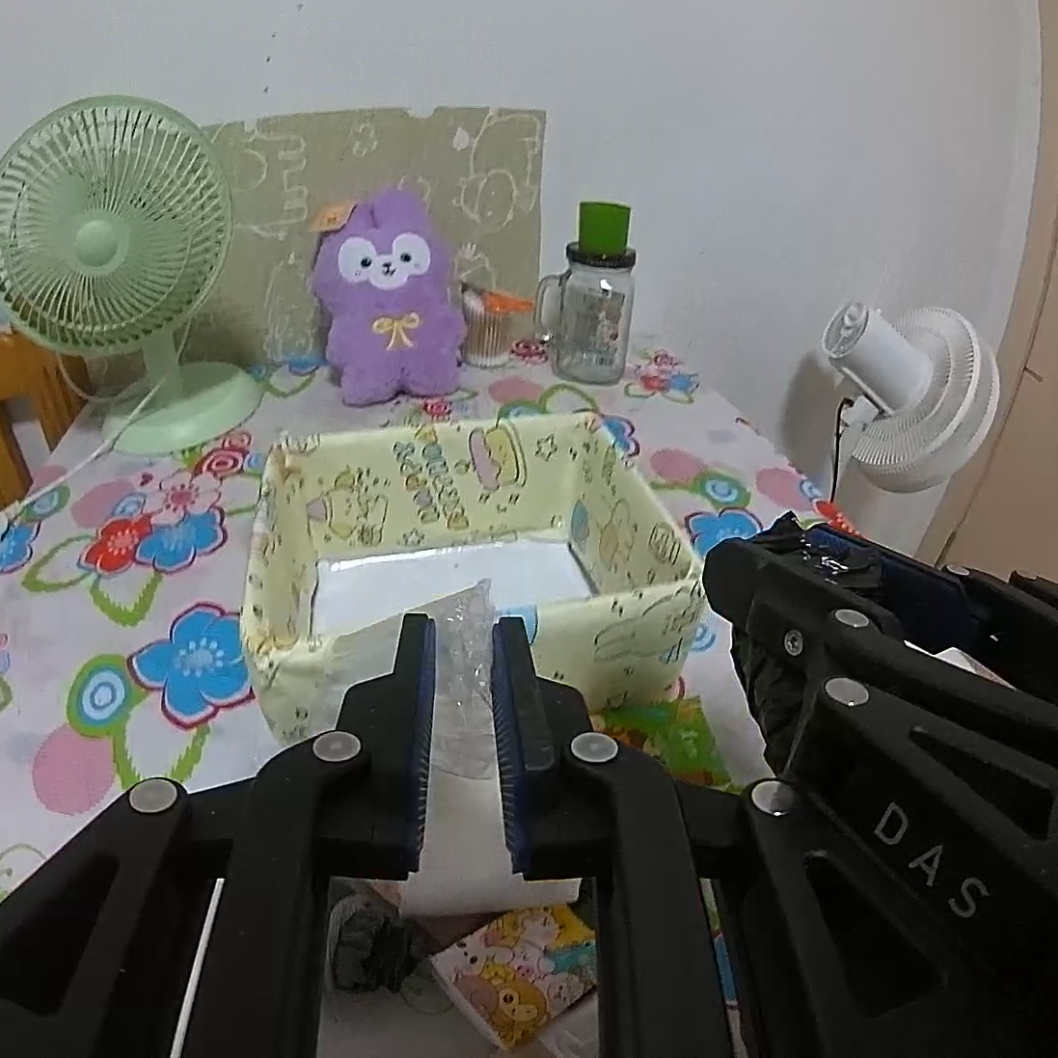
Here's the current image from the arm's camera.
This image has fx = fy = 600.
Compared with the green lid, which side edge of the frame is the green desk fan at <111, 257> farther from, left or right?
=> right
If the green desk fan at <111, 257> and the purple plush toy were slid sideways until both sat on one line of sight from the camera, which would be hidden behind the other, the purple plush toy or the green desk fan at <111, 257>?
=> the purple plush toy
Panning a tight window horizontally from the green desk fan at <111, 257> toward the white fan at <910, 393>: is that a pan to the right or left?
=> right
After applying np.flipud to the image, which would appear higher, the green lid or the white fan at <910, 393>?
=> the white fan
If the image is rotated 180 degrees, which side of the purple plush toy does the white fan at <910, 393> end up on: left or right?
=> left
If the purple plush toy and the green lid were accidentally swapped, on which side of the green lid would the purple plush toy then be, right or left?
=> right
